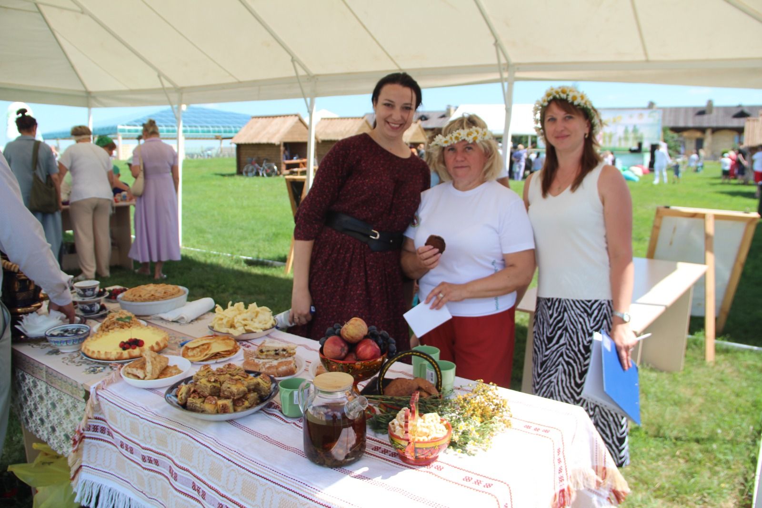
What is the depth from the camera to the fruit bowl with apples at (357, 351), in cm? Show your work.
Opposite edges: (318, 350), (396, 350)
Physical size across the view ≈ 21.7 cm
Size in the image = 396 − 318 = 78 px
Focal length ≈ 520 px
Depth = focal length × physical size ÷ size in the image = 520 × 21.7 ÷ 78 = 144.7 cm
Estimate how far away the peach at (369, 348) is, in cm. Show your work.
Opposite edges: (354, 349), (380, 349)
Physical size across the view ≈ 7.1 cm
Size in the image = 380 − 354 = 26 px
Depth = focal length × physical size ÷ size in the image = 520 × 7.1 ÷ 26 = 142.0 cm
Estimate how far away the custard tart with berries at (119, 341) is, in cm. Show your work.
Opposite edges: (81, 349), (168, 338)
Physical size across the view ≈ 31.9 cm
Size in the image = √((168 − 81)² + (349 − 338)²) = 88 px
Depth = focal length × physical size ÷ size in the image = 520 × 31.9 ÷ 88 = 188.5 cm
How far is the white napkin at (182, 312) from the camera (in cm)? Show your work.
Opposite edges: (164, 320), (213, 299)
Physical size across the view ≈ 23.6 cm
Size in the image = √((213 − 164)² + (320 − 299)²) = 53 px
Depth = focal length × physical size ÷ size in the image = 520 × 23.6 ÷ 53 = 231.5 cm
